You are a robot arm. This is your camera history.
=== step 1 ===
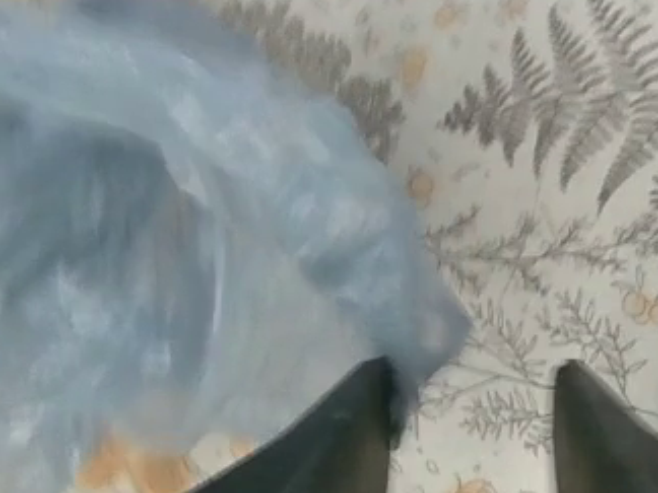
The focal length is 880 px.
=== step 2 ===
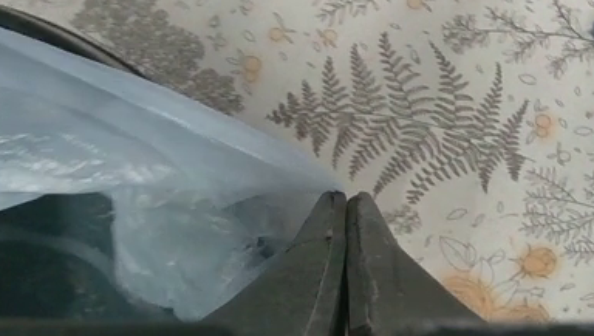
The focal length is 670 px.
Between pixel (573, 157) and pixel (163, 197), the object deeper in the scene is pixel (573, 157).
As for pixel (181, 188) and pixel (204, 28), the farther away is pixel (204, 28).
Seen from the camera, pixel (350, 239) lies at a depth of 11 cm.
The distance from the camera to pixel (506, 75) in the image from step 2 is 39 cm.
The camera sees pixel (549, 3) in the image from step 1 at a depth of 37 cm.
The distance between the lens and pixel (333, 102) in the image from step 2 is 41 cm.
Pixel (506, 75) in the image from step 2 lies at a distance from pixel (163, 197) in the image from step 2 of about 29 cm.
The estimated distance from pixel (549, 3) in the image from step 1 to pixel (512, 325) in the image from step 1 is 14 cm.
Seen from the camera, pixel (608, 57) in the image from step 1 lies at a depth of 35 cm.
